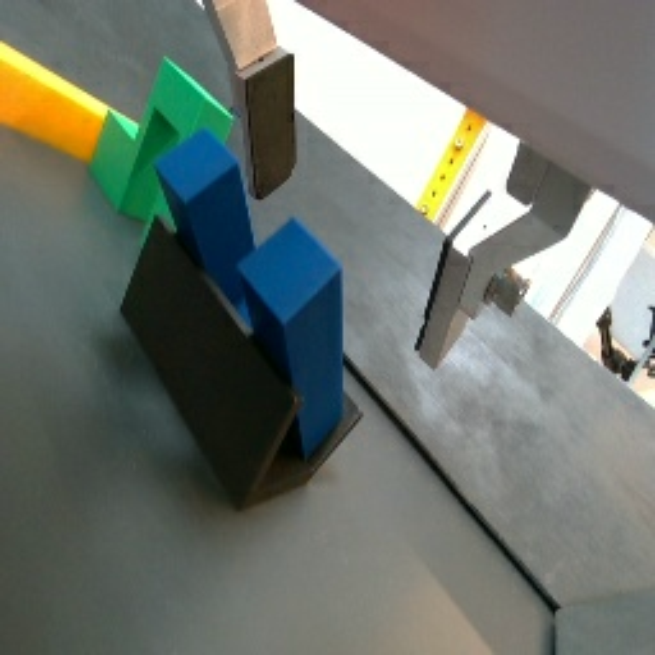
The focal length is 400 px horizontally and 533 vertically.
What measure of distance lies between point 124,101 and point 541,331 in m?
0.509

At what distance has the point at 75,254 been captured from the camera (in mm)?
242

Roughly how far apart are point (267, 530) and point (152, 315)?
0.105 meters

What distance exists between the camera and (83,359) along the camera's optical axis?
0.602 ft

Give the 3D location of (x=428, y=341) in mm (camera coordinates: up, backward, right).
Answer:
(-2, -120, 32)

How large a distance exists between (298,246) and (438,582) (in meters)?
0.178

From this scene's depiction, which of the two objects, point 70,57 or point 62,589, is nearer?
point 62,589

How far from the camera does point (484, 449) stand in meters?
0.367

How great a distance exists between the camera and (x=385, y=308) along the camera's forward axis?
44.1 centimetres

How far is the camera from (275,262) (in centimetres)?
15.9

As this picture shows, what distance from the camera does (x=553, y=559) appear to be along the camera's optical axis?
0.325 metres

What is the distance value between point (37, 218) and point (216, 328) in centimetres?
14.4

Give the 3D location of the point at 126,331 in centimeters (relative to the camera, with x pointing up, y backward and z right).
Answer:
(0.0, -22.0, -10.6)

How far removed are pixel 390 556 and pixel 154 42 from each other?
1.712ft

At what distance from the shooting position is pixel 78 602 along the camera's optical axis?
0.372ft

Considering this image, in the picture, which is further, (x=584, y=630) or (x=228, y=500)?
(x=584, y=630)

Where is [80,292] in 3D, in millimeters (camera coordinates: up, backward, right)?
(15, -218, -131)

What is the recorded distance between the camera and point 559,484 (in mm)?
352

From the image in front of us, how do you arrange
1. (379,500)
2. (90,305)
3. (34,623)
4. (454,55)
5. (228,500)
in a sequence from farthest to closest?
1. (379,500)
2. (90,305)
3. (228,500)
4. (34,623)
5. (454,55)

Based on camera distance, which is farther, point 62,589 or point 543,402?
point 543,402

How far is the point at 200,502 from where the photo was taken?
168 millimetres

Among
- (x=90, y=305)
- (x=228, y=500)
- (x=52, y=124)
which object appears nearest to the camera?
(x=228, y=500)

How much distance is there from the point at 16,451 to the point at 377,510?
19.1cm
